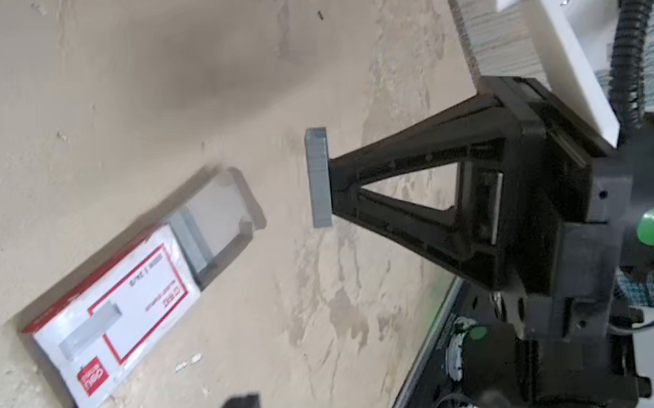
Give me the depth of the spot at (126, 255). I need it in inches. Number only.
9.9
Say which is more distant from the camera: the spot at (290, 95) or the spot at (320, 178).
spot at (290, 95)
what depth is the spot at (16, 383) at
I need it in inches. Number only.
8.9
Report the depth value at the spot at (378, 197). I need it in inches. Number only.
9.0
